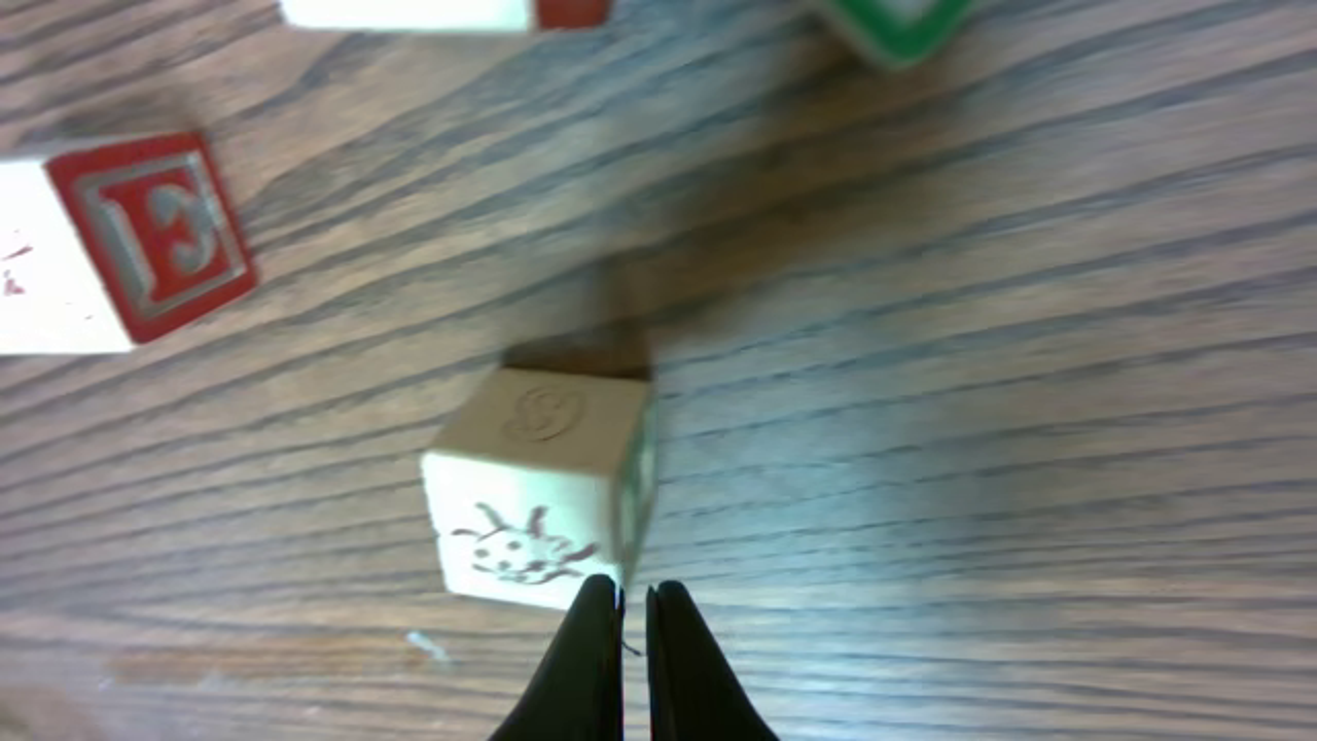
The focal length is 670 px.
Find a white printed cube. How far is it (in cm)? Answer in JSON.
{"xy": [538, 464], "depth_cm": 10.4}
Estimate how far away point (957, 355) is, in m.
0.11
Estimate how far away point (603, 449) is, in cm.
10.7
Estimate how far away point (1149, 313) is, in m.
0.10
